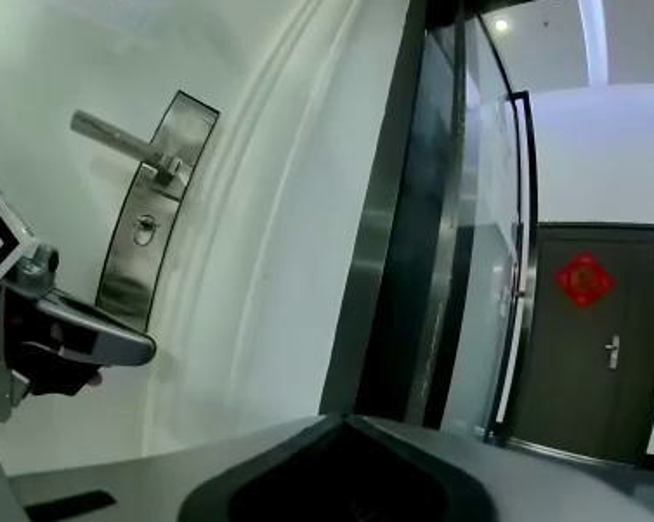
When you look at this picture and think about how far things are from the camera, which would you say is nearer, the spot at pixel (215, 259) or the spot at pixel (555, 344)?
The spot at pixel (215, 259).

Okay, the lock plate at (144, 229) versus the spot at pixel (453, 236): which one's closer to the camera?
The lock plate at (144, 229).

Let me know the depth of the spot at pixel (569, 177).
About 2326 mm.

